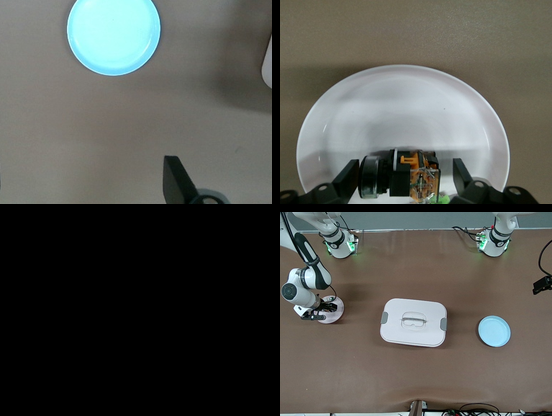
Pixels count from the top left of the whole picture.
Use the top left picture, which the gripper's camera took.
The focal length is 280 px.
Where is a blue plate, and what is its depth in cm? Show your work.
Position in the image: (114, 28)
Edge pixels: (67, 29), (160, 29)
Span in pixels = 160 - 67 = 93 px
Real span ≈ 18.6 cm
Depth = focal length · real span / span in pixels = 280 · 18.6 / 93 = 56.0 cm
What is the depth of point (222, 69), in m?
0.59
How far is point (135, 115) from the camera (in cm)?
61.4
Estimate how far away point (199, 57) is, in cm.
58.3
